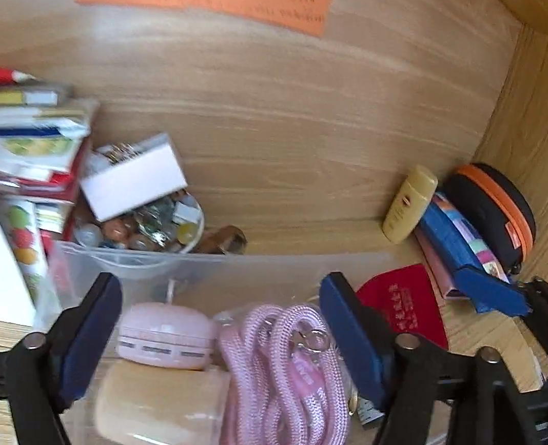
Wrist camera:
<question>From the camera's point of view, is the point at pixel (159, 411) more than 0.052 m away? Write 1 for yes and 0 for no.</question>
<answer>1</answer>
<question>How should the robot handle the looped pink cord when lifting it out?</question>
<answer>Grip several of its loops together and lift slowly so it doesn't snag or tangle.</answer>
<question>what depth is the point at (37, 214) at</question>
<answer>0.154 m</answer>
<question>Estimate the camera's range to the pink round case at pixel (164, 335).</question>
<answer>0.160 m</answer>
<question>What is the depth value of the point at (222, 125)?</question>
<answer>0.272 m</answer>
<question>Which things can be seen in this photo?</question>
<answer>A clear bin holding a pink cord and pink and tan items, a bowl of small objects with a white box, a stack of papers and booklets, a yellowish cylinder, a red pouch, a black case with orange trim, and gripper fingers.</answer>
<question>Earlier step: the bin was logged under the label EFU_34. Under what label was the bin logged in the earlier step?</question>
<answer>EFU_34</answer>
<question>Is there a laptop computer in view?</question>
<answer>No, there isn't.</answer>
